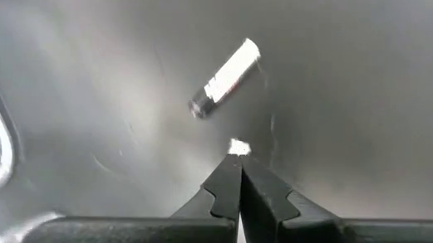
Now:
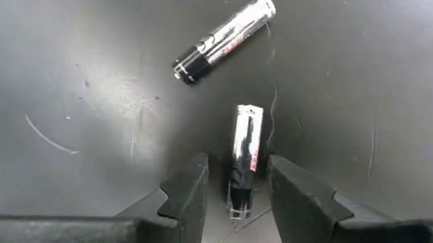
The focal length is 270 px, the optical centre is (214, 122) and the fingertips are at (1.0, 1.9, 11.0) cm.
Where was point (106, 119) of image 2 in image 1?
[145, 151]
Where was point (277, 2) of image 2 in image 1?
[262, 48]
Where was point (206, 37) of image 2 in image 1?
[211, 79]
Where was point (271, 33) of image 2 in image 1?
[261, 71]
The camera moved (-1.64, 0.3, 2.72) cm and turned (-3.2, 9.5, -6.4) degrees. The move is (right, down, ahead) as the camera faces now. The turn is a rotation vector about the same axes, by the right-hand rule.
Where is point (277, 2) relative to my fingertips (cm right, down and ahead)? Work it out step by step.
Match in image 1: (262, 48)
Lens distortion: small
With the camera's turn undone = (262, 48) rotated by (3.2, -9.5, 6.4) degrees = (226, 36)
Shift in x = 226 - 277 = -51 px
Pixels from centre = 226 - 214 = 12 px
Depth = (focal length * move right - pixels from centre * move ahead) / shift = (270 * (-1.64) - 12 * 2.72) / (-51) = (-442.8 - 32.64) / (-51) = -475.44 / (-51) = 9.3 cm
Right of the camera = (x - centre x) * depth / focal length = (277 - 214) * 9.3 / 270 = 2.2 cm
Down from the camera = (y - centre y) * depth / focal length = (2 - 122) * 9.3 / 270 = -4.1 cm
Offset = (right, down, depth) - fingertips = (2.2, -4.1, 9.3) - (1.0, 1.9, 11.0) = (1.2, -6.0, -1.7) cm
Is that point where the fingertips would close? no
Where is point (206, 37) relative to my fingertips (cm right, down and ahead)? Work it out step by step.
Match in image 1: (211, 79)
Lens distortion: small
With the camera's turn undone = (211, 79) rotated by (3.2, -9.5, 6.4) degrees = (171, 60)
Shift in x = 171 - 206 = -35 px
Pixels from centre = 171 - 214 = -43 px
Depth = (focal length * move right - pixels from centre * move ahead) / shift = (270 * (-1.64) - (-43) * 2.72) / (-35) = (-442.8 - (-116.96)) / (-35) = -325.84 / (-35) = 9.3 cm
Right of the camera = (x - centre x) * depth / focal length = (206 - 214) * 9.3 / 270 = -0.3 cm
Down from the camera = (y - centre y) * depth / focal length = (37 - 122) * 9.3 / 270 = -2.9 cm
Offset = (right, down, depth) - fingertips = (-0.3, -2.9, 9.3) - (1.0, 1.9, 11.0) = (-1.3, -4.8, -1.7) cm
Is that point where the fingertips would close? no
